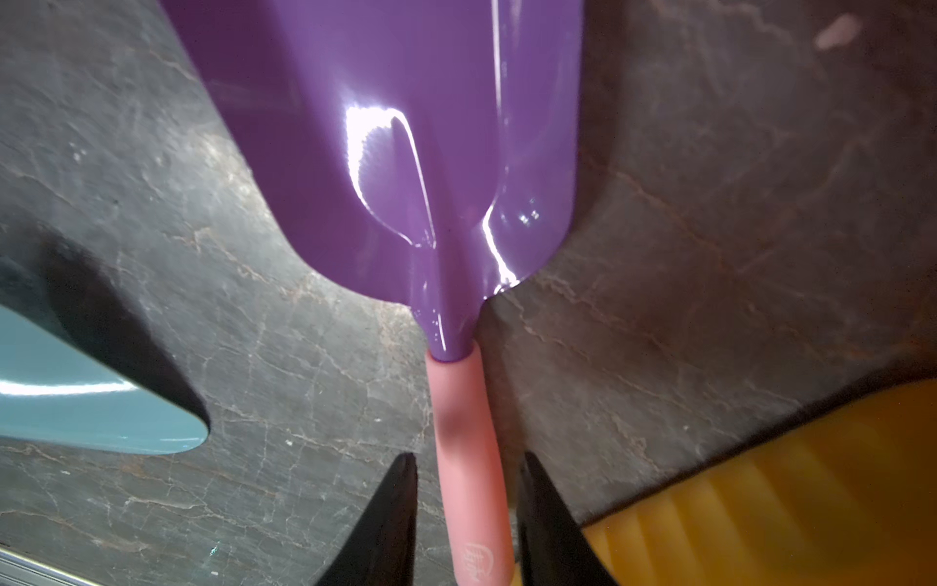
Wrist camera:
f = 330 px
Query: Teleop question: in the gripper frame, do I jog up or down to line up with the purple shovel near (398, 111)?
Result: It's up.
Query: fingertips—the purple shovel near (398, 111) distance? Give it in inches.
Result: It measures 3.6in.
